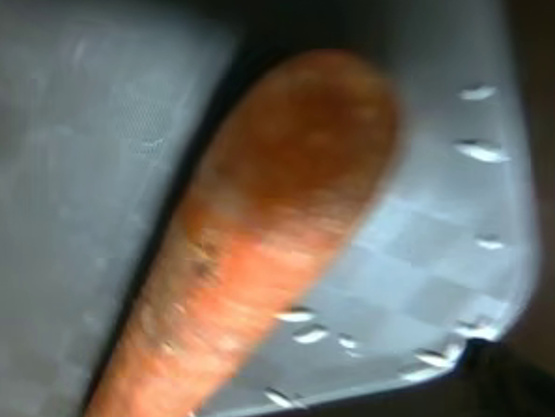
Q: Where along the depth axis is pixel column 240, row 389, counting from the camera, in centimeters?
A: About 16 cm
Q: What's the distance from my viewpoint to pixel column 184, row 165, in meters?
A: About 0.12 m
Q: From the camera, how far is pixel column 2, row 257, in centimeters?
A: About 13 cm
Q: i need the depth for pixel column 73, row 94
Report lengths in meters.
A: About 0.11 m
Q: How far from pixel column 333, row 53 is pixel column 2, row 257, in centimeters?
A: About 8 cm
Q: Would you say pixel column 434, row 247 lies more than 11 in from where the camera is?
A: No
